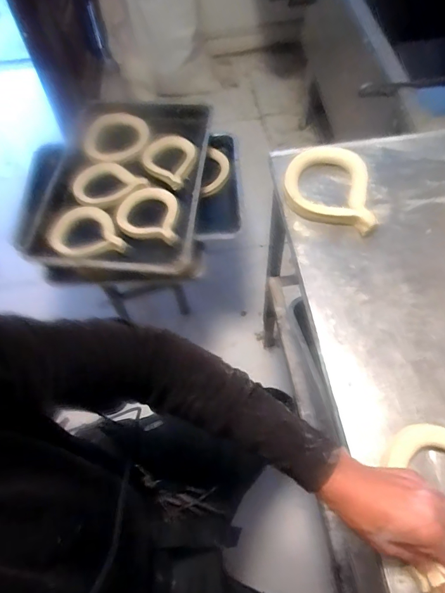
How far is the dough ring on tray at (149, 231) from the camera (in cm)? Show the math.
Edges: (114, 216), (179, 216)
Physical size ≈ 15.9 cm
Size in the image = 179 - 114 = 65 px
Focal length ≈ 400 px
Depth = focal length · physical size / size in the image = 400 · 15.9 / 65 = 97.8 cm
